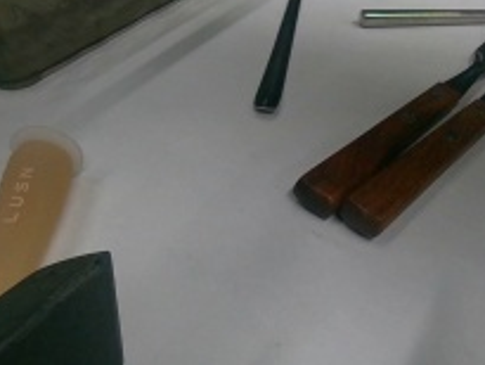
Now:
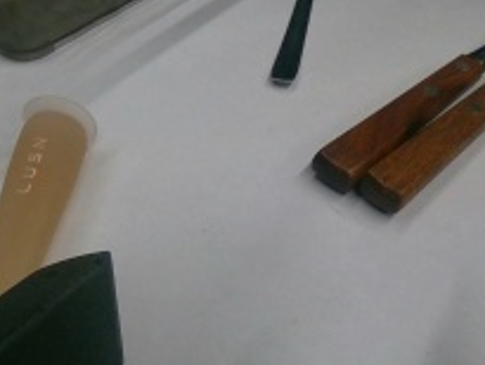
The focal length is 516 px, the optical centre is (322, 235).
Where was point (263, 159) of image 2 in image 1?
[247, 186]
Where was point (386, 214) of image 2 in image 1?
[366, 238]
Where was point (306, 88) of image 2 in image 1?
[289, 115]
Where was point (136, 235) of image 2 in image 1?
[121, 261]
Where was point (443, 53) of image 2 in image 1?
[421, 80]
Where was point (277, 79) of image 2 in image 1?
[261, 107]
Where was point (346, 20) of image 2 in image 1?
[327, 48]
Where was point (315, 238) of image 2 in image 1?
[298, 262]
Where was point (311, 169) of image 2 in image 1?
[293, 195]
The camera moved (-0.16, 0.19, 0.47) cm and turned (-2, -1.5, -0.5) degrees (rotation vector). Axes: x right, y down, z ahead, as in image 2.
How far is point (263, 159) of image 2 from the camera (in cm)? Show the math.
Same point in image 1: (247, 186)
Lens distortion: small
Corrected for the turn = (247, 186) rotated by (2, 1.5, 0.5) degrees = (261, 167)
Shift in y = 167 − 159 = 8 px, too small to triangulate
Estimated depth ≈ 17.6 cm
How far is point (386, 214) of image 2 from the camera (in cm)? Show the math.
Same point in image 1: (366, 238)
Lens distortion: small
Corrected for the turn = (366, 238) rotated by (2, 1.5, 0.5) degrees = (380, 220)
Shift in x = 380 − 386 = -6 px, too small to triangulate
Estimated depth ≈ 16.9 cm
